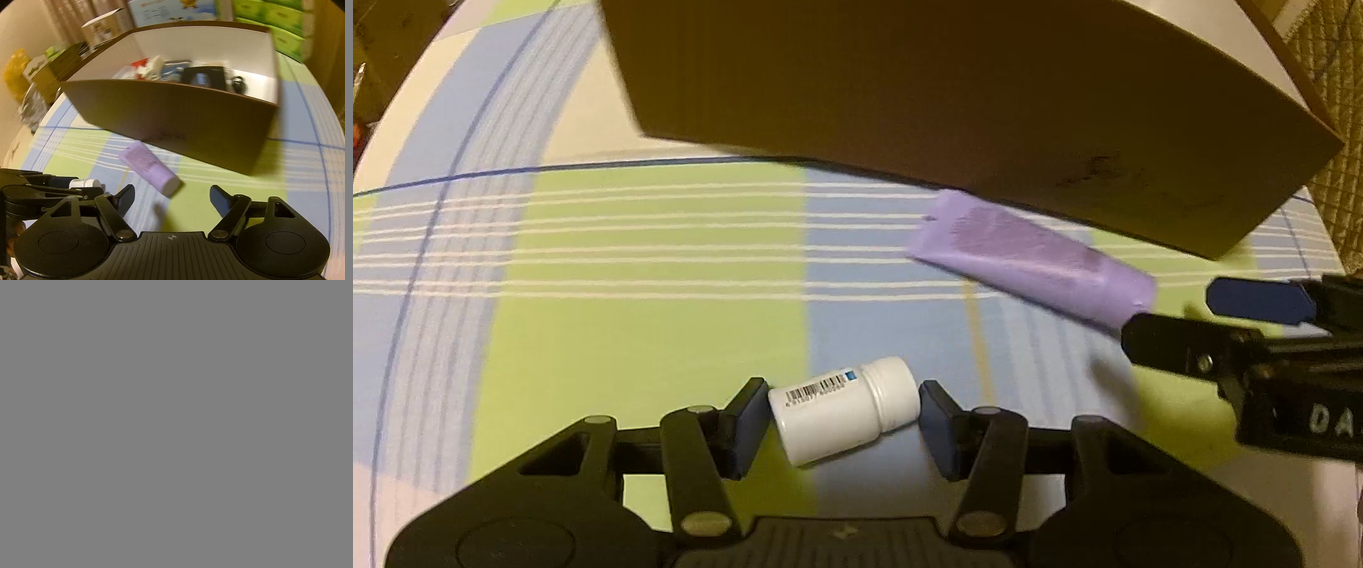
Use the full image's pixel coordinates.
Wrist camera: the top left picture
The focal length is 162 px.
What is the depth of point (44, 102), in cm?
87.6
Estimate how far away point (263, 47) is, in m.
0.231
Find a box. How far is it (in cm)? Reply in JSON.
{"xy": [172, 116], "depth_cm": 16.1}
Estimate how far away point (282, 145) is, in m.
0.195
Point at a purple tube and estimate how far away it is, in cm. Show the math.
Position in the image: (149, 168)
Endpoints: (143, 178), (160, 160)
Size in the image = sqrt((160 - 143)^2 + (178 - 160)^2) = 25 px
True size: about 3.2 cm
Depth = focal length * true size / size in the image = 162 * 3.2 / 25 = 20.7 cm
